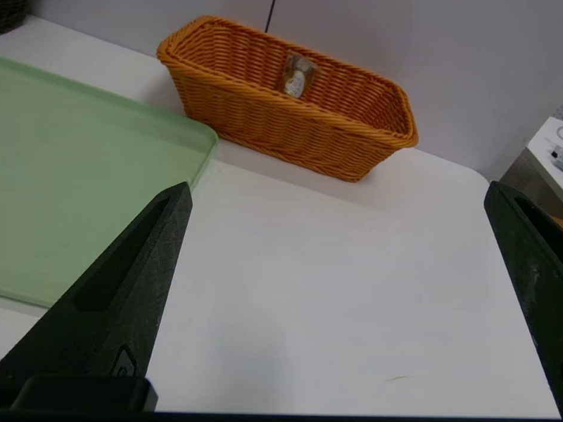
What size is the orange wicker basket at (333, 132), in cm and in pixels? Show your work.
True size ≈ 27.2 cm
Edge pixels: (157, 53), (409, 146)
Size in pixels = √((409 - 157)² + (146 - 53)²) = 269 px
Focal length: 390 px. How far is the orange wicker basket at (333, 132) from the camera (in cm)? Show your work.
Distance = focal length × true size / size in pixels = 390 × 27.2 / 269 = 39.4 cm
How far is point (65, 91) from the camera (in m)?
0.426
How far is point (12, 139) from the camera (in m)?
0.346
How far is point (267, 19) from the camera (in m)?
0.527
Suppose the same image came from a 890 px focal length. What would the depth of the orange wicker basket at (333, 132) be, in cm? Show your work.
Distance = focal length × true size / size in pixels = 890 × 27.2 / 269 = 90.0 cm
